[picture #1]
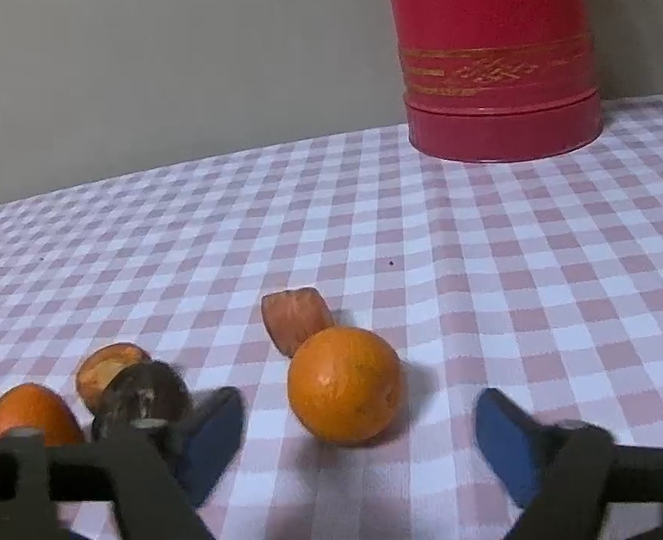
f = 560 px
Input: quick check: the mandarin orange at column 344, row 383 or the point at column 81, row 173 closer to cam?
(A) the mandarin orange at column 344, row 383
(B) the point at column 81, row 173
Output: (A) the mandarin orange at column 344, row 383
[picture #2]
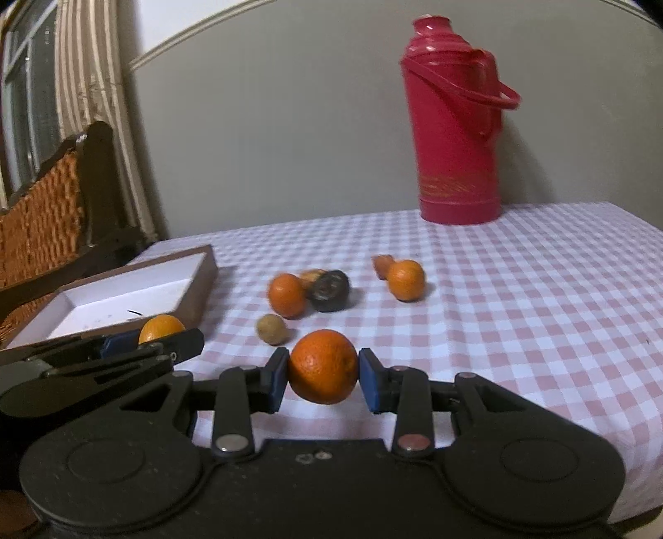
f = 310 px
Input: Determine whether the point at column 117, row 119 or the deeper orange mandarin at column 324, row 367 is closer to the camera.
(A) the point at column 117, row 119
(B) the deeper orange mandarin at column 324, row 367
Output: (B) the deeper orange mandarin at column 324, row 367
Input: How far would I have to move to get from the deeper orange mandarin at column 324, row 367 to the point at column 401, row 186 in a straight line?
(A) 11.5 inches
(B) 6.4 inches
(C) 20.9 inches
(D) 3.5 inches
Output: (C) 20.9 inches
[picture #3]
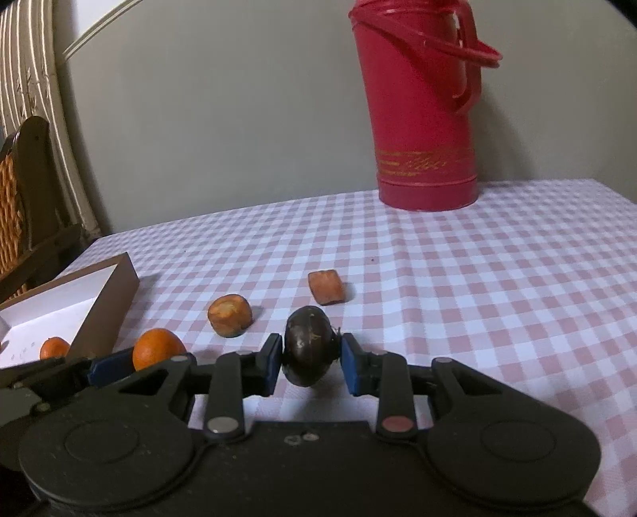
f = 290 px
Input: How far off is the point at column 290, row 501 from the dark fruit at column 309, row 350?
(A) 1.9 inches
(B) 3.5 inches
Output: (B) 3.5 inches
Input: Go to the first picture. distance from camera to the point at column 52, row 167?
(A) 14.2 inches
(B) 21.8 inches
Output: (B) 21.8 inches
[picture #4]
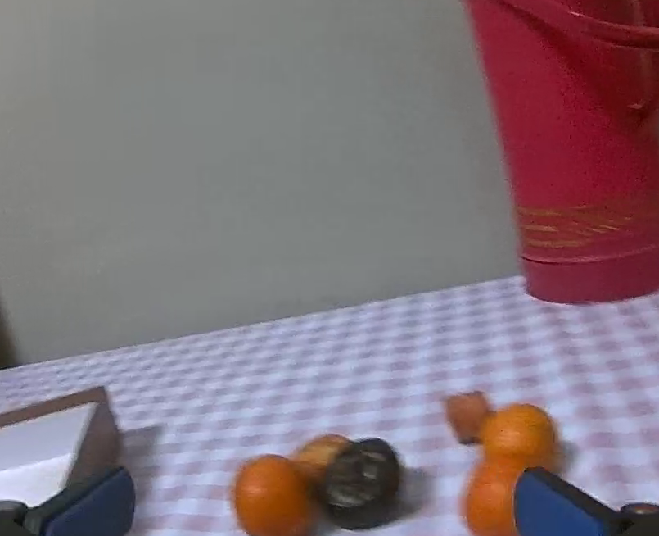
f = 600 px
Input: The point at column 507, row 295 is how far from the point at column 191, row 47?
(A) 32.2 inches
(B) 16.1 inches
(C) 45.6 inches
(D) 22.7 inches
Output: (B) 16.1 inches
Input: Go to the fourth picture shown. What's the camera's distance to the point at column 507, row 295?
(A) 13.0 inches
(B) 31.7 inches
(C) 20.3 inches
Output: (C) 20.3 inches
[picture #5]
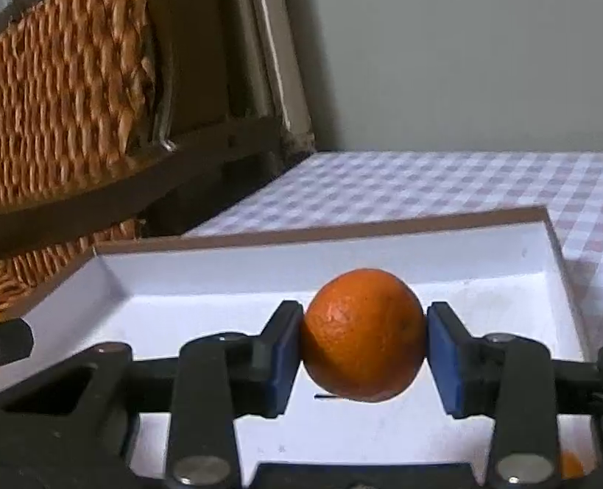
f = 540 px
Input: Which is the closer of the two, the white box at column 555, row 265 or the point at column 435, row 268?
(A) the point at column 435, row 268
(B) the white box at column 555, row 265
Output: (B) the white box at column 555, row 265
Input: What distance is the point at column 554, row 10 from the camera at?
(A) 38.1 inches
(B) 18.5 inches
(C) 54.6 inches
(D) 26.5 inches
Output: (B) 18.5 inches
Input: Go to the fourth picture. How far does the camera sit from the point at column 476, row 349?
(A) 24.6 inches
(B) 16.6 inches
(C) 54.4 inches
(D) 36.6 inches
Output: (B) 16.6 inches
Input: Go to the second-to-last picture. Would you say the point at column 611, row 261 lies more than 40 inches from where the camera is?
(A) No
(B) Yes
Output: (A) No
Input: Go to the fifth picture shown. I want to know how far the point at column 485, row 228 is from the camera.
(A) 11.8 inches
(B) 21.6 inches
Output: (A) 11.8 inches
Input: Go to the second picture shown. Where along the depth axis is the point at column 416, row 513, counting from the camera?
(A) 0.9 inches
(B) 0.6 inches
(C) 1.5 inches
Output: (C) 1.5 inches
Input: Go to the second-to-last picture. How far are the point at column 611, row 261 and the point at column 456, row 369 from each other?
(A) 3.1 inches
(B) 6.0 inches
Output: (B) 6.0 inches
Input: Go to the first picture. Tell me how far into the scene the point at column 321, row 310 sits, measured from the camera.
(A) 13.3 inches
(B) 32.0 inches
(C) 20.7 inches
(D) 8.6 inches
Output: (D) 8.6 inches
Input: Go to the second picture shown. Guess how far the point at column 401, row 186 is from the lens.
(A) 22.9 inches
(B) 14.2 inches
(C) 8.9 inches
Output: (A) 22.9 inches
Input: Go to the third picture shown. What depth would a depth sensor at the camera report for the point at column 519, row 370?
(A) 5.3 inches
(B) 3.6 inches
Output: (A) 5.3 inches
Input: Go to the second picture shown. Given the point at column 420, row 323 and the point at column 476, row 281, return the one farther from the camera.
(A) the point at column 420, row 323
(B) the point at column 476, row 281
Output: (B) the point at column 476, row 281
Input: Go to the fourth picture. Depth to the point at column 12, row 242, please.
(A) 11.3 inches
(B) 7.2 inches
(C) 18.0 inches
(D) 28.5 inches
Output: (D) 28.5 inches
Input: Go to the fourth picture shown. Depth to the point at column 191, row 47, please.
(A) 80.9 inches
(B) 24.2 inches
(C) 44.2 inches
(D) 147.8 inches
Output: (B) 24.2 inches
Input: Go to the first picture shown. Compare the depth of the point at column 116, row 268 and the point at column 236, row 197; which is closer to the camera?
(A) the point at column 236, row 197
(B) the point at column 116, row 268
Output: (B) the point at column 116, row 268
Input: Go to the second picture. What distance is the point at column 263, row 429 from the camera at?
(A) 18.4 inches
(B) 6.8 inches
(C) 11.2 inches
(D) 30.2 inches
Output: (B) 6.8 inches
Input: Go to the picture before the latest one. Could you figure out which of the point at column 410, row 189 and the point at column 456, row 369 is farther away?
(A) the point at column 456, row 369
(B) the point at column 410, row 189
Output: (B) the point at column 410, row 189
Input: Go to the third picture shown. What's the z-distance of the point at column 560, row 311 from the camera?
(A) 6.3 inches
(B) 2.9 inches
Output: (A) 6.3 inches
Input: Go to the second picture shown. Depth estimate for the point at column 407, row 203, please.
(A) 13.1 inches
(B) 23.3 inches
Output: (B) 23.3 inches
